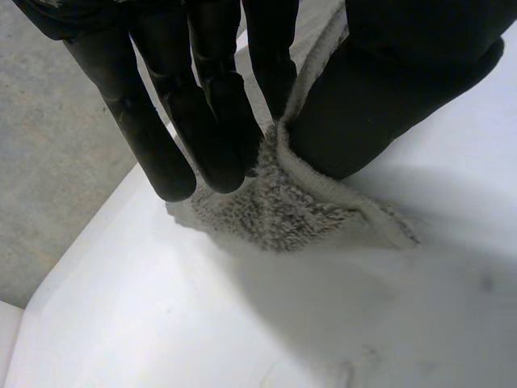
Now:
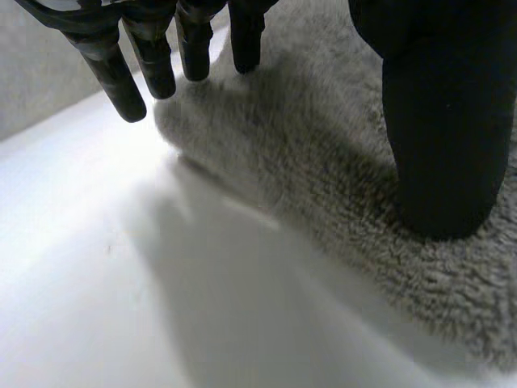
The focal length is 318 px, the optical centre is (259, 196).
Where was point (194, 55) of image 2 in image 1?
moved
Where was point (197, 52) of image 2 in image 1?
moved
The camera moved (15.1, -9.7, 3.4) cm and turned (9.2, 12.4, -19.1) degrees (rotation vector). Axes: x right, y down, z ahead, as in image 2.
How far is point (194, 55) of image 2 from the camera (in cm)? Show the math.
Match in image 1: it moved, so can't triangulate
Depth ≈ 18.7 cm
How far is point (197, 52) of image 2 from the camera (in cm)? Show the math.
Match in image 1: it moved, so can't triangulate
Depth ≈ 18.5 cm
